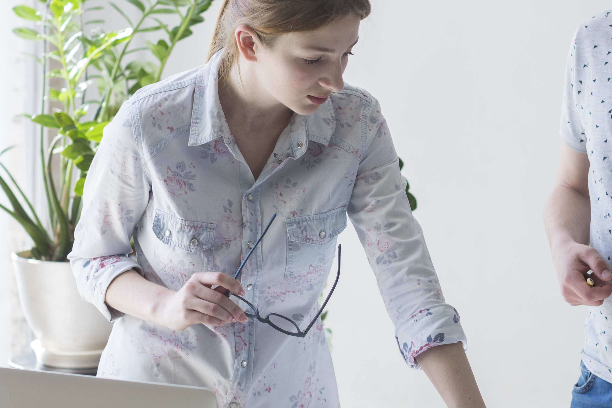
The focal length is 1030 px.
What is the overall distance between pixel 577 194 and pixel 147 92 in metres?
0.79

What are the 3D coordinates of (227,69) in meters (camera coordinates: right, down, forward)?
(-0.12, -0.21, 1.59)

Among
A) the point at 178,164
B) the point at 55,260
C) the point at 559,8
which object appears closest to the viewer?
the point at 178,164

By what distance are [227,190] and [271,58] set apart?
8.6 inches

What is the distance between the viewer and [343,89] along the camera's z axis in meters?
1.60

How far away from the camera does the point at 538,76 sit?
391 cm

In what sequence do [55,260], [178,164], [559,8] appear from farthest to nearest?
[559,8] > [55,260] > [178,164]

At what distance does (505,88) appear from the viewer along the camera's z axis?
12.9 feet

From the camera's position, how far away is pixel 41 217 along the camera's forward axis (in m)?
3.63

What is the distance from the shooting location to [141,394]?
116 cm

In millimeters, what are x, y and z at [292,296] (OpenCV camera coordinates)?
(-20, 143, 1596)

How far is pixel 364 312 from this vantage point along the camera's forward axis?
4.12 metres

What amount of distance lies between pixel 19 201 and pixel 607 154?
2.10 meters

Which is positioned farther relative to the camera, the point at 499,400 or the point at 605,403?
the point at 499,400

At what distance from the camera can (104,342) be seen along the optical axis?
2560mm

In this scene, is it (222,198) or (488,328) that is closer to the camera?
(222,198)

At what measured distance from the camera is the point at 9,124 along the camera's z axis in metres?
3.35

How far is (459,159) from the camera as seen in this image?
4.00 metres

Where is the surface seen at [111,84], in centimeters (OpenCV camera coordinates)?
(-51, -32, 279)

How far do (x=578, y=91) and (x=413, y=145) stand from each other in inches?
89.2

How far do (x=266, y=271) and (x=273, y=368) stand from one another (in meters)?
0.15

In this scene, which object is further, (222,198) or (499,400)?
(499,400)

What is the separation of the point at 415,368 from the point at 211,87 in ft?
2.48
